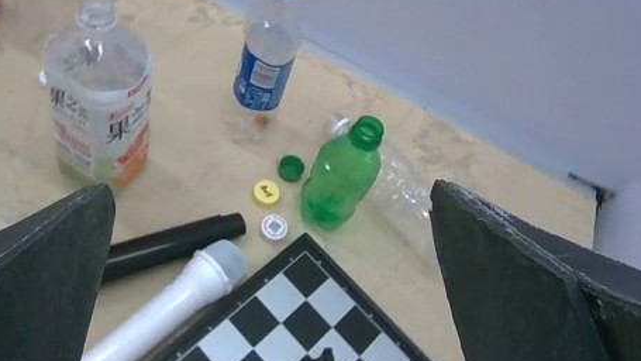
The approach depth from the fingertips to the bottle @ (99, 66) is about 23.3 centimeters.
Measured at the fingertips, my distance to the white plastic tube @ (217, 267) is 37.6 centimeters.
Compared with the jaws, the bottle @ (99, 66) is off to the left.
